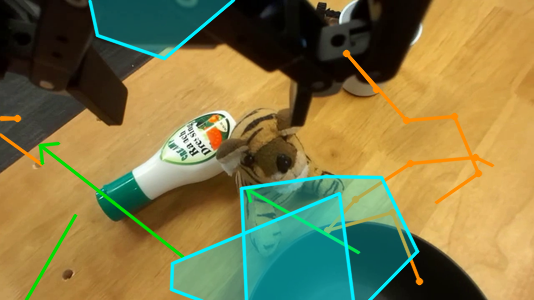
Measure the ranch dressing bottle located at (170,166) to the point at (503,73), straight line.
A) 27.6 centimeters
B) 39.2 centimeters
B

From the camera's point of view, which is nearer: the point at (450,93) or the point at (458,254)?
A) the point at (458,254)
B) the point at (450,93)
A

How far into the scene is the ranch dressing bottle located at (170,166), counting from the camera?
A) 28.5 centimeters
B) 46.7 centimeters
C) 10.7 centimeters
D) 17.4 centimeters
A

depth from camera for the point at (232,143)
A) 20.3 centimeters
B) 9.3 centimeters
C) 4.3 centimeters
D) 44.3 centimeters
A

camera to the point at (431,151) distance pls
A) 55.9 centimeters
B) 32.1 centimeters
B

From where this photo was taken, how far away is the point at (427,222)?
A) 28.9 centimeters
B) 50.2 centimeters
A

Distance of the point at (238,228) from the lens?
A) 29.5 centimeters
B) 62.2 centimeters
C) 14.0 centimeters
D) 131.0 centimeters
A

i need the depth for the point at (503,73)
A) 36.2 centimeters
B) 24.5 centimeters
A

